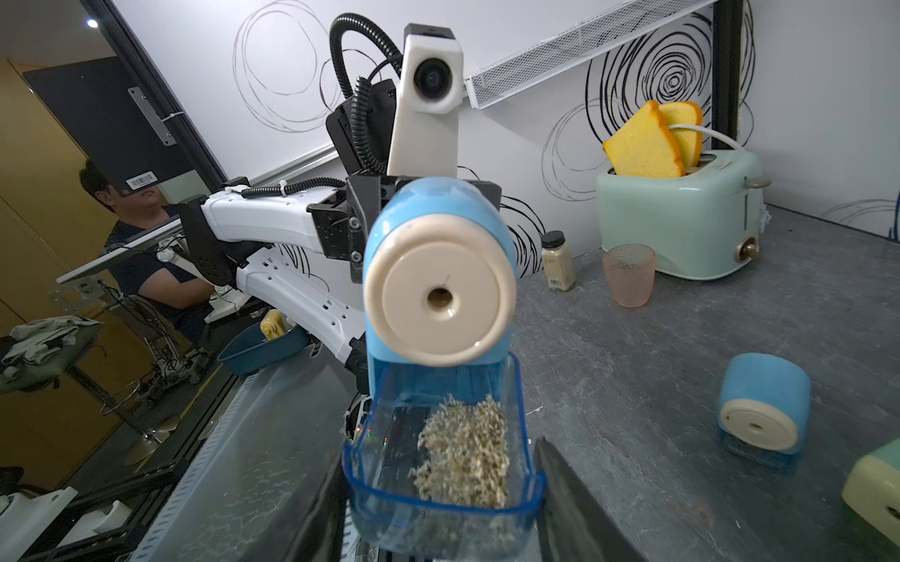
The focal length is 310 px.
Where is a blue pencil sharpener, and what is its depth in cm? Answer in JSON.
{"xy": [764, 396], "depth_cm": 27.4}
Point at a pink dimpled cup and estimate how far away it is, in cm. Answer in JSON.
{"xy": [629, 262], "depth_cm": 49.7}
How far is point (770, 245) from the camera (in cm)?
51.9
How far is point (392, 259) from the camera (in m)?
0.094
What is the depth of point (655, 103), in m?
0.495
